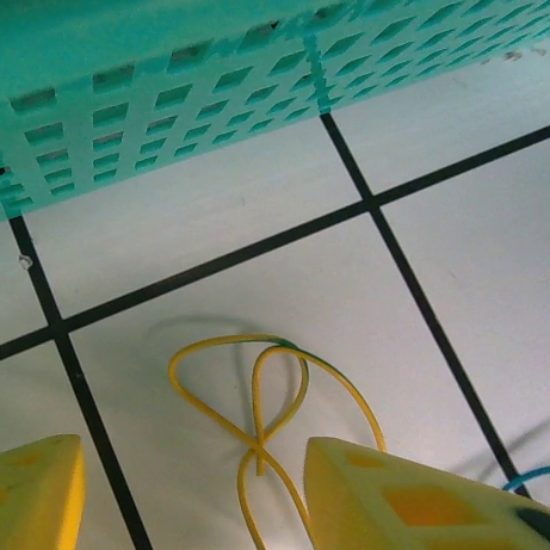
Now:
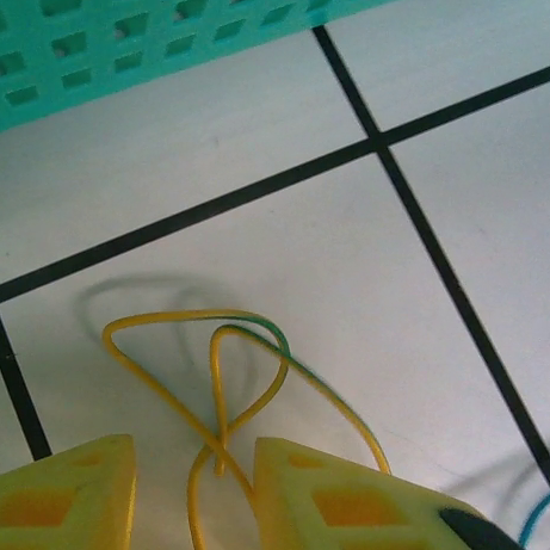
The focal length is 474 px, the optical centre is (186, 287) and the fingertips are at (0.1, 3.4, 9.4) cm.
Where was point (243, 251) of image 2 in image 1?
[269, 289]
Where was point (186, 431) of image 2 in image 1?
[232, 436]
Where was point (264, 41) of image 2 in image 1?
[281, 127]
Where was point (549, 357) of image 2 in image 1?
[506, 376]
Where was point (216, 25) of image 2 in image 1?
[230, 116]
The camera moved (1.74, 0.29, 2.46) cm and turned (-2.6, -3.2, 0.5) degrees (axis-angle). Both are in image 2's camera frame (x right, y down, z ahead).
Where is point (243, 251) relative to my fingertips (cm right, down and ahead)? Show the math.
Match in image 1: (269, 289)
Lens distortion: small
Without the rotation = (269, 289) rotated by (2.6, 3.2, -0.5) degrees = (297, 267)
Disparity in x = 297 − 243 = 54 px
Pixels from centre = 297 − 186 = 111 px
Depth = (focal length × move right − pixels from centre × move ahead) ÷ disparity = (474 × 1.74 − 111 × 2.46) ÷ 54 = (824.76 − 273.06) ÷ 54 = 551.7 ÷ 54 = 10.2 cm
Right of the camera = (x − centre x) × depth ÷ focal length = (243 − 186) × 10.2 ÷ 474 = 1.2 cm
Down from the camera = (y − centre y) × depth ÷ focal length = (251 − 287) × 10.2 ÷ 474 = -0.8 cm
From the fingertips = (right, down, depth) − fingertips = (1.2, -0.8, 10.2) − (0.1, 3.4, 9.4) = (1.1, -4.2, 0.8) cm
Would the fingertips close on that exact spot? no
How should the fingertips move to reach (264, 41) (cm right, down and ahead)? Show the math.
Match in image 1: (281, 127)
Lens distortion: small
Without the rotation = (281, 127) rotated by (2.6, 3.2, -0.5) degrees = (309, 99)
Disparity in y = 99 − 41 = 58 px
Pixels from centre = 99 − 287 = -188 px
Depth = (focal length × move down − pixels from centre × move ahead) ÷ disparity = (474 × 0.29 − (-188) × 2.46) ÷ 58 = (137.46 − (-462.48)) ÷ 58 = 599.94 ÷ 58 = 10.3 cm
Right of the camera = (x − centre x) × depth ÷ focal length = (264 − 186) × 10.3 ÷ 474 = 1.7 cm
Down from the camera = (y − centre y) × depth ÷ focal length = (41 − 287) × 10.3 ÷ 474 = -5.3 cm
From the fingertips = (right, down, depth) − fingertips = (1.7, -5.3, 10.3) − (0.1, 3.4, 9.4) = (1.6, -8.7, 0.9) cm
Would the fingertips close on that exact spot? no
